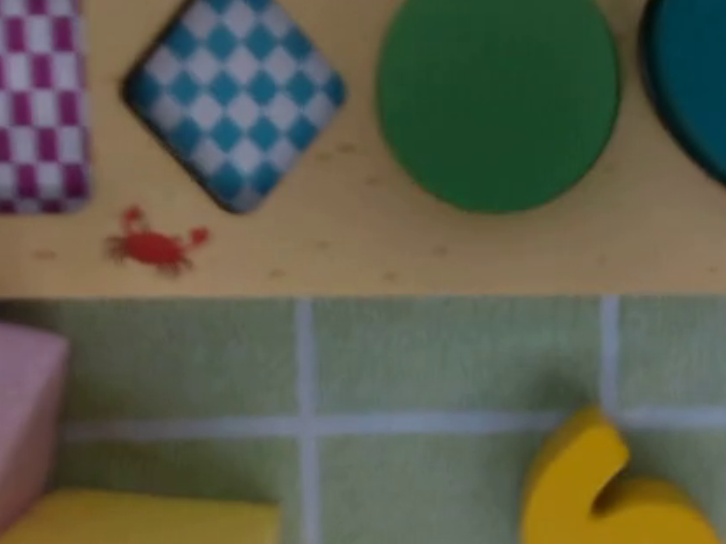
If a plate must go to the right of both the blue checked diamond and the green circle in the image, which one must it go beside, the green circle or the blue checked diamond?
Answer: The green circle
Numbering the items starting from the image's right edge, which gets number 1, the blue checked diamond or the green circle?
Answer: The green circle
